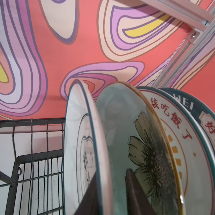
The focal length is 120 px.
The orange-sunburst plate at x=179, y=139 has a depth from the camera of 13 centimeters.
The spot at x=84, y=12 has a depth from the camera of 25 centimeters.
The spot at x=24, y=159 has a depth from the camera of 35 centimeters.
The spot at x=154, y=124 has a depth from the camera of 10 centimeters.
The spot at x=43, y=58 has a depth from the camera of 30 centimeters.
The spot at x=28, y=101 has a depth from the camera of 39 centimeters.
